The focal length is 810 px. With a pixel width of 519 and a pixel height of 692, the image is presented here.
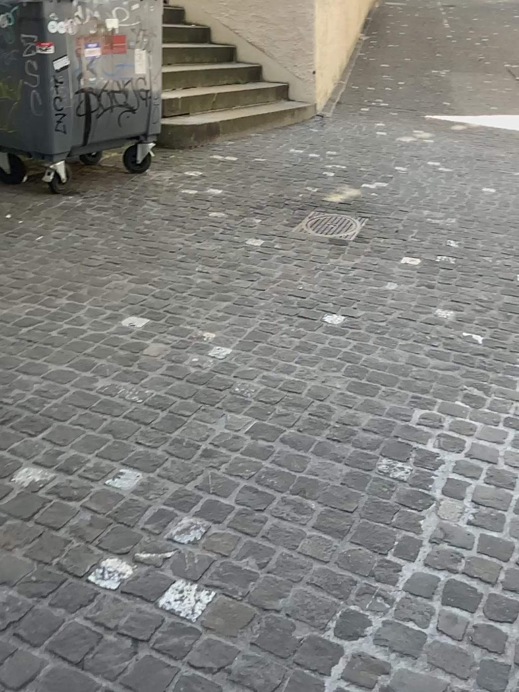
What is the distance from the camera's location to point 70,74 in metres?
4.85

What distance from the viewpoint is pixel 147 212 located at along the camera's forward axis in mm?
4800

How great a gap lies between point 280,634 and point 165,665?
0.26 m

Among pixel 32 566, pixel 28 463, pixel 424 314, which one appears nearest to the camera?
pixel 32 566

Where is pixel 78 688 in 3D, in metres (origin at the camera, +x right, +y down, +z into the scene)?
(-0.36, 0.68, 1.65)

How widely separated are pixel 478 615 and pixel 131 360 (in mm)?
1588

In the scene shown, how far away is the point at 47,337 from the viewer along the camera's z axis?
3156 millimetres

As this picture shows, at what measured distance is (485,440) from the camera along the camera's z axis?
101 inches

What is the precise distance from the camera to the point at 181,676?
5.54ft

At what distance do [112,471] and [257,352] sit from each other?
2.98 feet

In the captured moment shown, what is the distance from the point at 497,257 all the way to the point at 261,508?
8.72ft

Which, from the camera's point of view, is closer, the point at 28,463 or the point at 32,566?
the point at 32,566

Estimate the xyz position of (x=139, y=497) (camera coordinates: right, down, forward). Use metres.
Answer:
(-0.33, 0.41, 2.23)

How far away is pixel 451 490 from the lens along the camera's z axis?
2.32 m

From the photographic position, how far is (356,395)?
2817 millimetres

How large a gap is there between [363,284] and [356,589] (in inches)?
82.7

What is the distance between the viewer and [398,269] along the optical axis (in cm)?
406

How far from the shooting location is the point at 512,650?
1.77 meters

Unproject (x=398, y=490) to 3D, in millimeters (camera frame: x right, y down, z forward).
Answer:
(396, 410, 2312)

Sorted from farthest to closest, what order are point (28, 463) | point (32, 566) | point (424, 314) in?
point (424, 314), point (28, 463), point (32, 566)

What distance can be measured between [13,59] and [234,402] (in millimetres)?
2982
